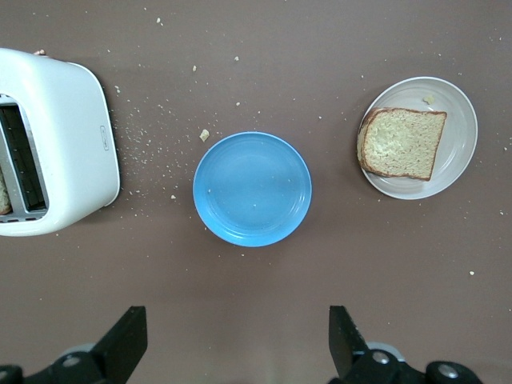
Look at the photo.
**Question:** If the image were cropped to keep only x >= width / 2, would the toaster be cut out?
**Answer:** yes

**Question:** Left or right: which direction should I push the toaster to widen its gap from the photo's centre line?
**Answer:** left

